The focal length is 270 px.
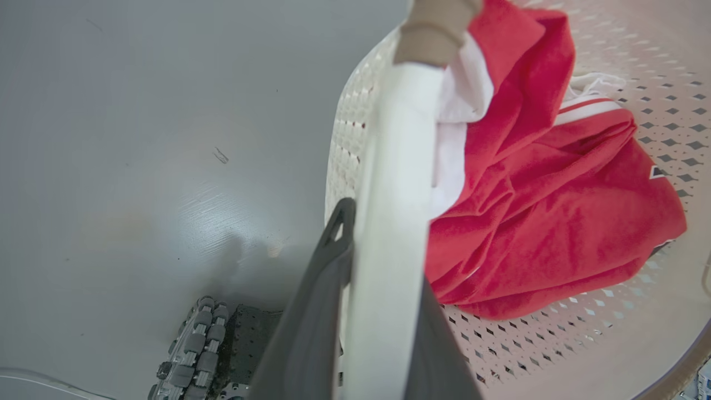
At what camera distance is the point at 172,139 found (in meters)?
0.34

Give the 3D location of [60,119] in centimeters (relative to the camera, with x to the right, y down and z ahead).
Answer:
(-34.0, -8.3, 29.5)

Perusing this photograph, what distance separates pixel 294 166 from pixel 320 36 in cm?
17.4

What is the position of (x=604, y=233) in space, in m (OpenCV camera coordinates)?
(0.172, 0.030, 0.179)

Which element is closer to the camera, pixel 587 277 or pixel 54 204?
pixel 587 277

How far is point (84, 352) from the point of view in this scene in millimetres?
372

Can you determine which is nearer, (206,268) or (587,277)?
(587,277)

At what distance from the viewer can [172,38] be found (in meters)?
0.31

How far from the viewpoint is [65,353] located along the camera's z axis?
14.31 inches

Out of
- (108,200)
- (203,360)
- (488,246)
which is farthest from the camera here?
(108,200)

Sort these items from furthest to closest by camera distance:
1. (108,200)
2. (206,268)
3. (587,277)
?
(206,268) > (108,200) > (587,277)

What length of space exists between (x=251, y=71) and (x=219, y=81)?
0.135 feet

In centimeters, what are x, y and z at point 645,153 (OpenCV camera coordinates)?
(21.3, -2.7, 18.7)

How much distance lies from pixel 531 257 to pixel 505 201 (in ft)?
0.20

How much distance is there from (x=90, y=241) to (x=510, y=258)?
0.47 metres

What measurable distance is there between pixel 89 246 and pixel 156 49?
0.27 meters

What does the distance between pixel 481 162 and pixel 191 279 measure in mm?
427

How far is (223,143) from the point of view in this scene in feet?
1.17

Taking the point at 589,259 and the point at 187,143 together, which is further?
the point at 187,143

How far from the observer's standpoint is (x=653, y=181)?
0.18 metres

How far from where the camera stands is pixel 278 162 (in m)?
0.38

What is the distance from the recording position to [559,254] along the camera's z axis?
0.18m

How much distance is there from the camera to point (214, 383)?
28.4cm
